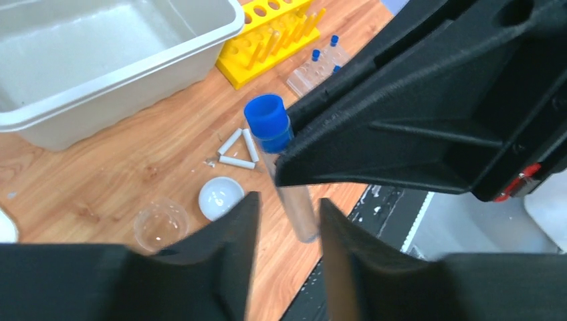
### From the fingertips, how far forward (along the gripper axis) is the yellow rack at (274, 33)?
roughly 35.9 centimetres

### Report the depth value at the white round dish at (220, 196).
roughly 40.8 centimetres

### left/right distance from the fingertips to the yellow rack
2.8 centimetres left

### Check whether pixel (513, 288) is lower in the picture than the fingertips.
yes

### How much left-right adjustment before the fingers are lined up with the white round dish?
9.7 centimetres left

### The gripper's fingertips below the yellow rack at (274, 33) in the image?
yes

